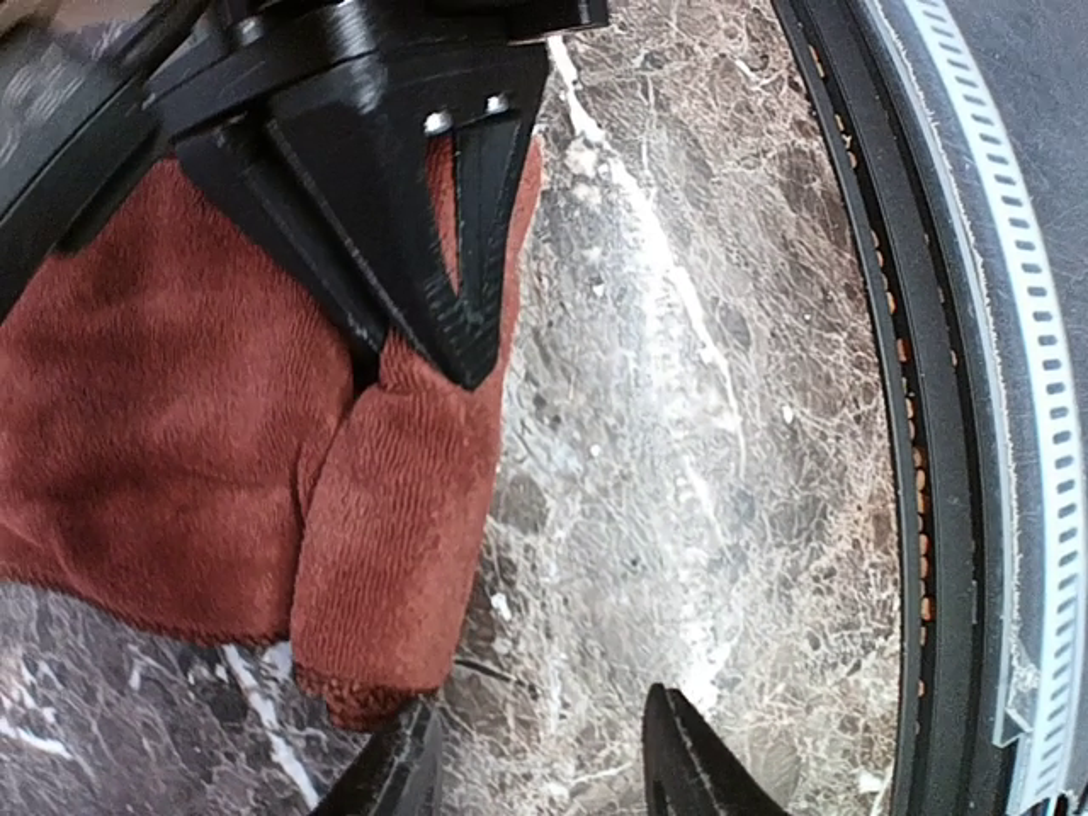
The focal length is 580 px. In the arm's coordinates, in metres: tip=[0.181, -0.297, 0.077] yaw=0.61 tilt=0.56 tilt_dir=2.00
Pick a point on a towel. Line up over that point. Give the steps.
Towel: at (201, 480)
Spot straight below the gripper: (517, 633)
Offset right in the picture ≈ -0.085 m
Offset up in the picture ≈ 0.042 m
Picture right, in the arm's axes = (cos(yaw), sin(yaw)) = (cos(0.61), sin(0.61)) = (0.820, 0.573)
Picture up, in the arm's axes = (-sin(yaw), cos(yaw)) = (-0.573, 0.820)
Move = offset right × picture right + offset up × picture up = -0.085 × (0.820, 0.573) + 0.042 × (-0.573, 0.820) = (-0.094, -0.014) m
New position = tip + move = (0.181, -0.297) + (-0.094, -0.014) = (0.087, -0.311) m
Length of the move = √((-0.094)² + (-0.014)²) = 0.095 m
Lined up to begin with (within 0.02 m)? 0.095 ≥ 0.02, so no
